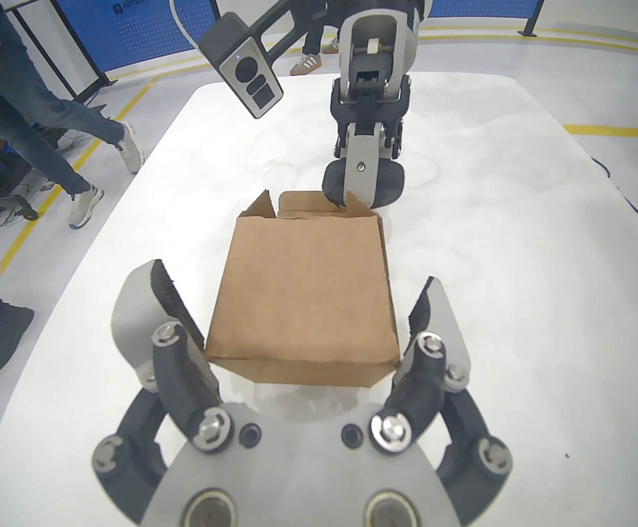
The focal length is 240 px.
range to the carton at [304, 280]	11.1 cm
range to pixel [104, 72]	248.4 cm
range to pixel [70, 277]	106.9 cm
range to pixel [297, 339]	9.8 cm
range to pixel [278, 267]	11.5 cm
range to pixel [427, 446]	13.7 cm
